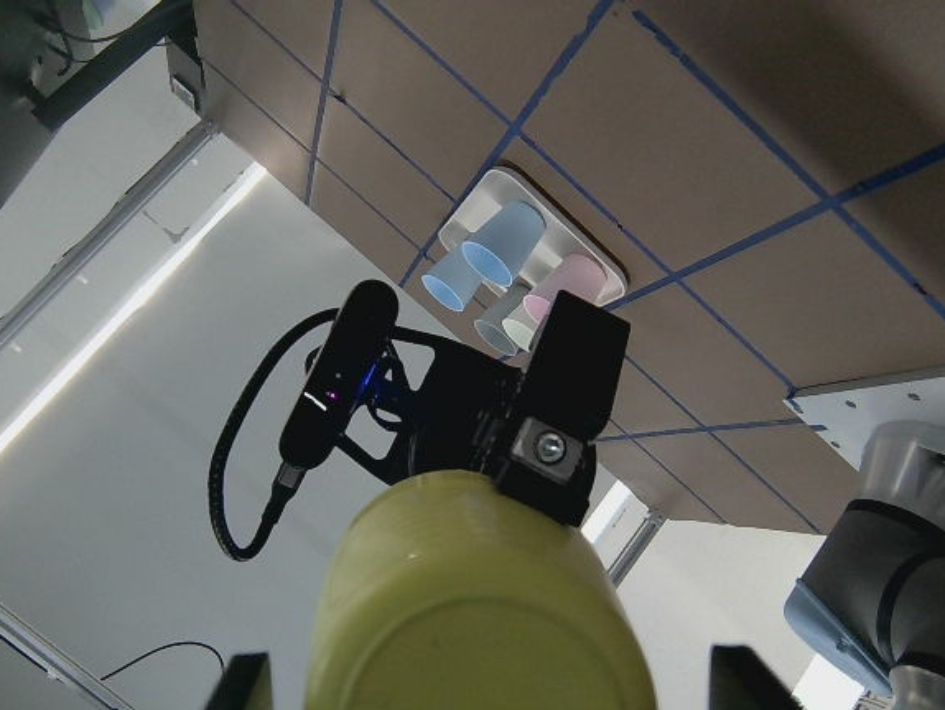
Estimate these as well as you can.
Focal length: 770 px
Operator: I'd like the distance from the camera to the yellow cup. A rough figure will do.
Robot: Maybe 13 centimetres.
Operator: In the hand cam, gripper up or down to aim squarely at the yellow cup?
Robot: Go up to aim at the yellow cup.
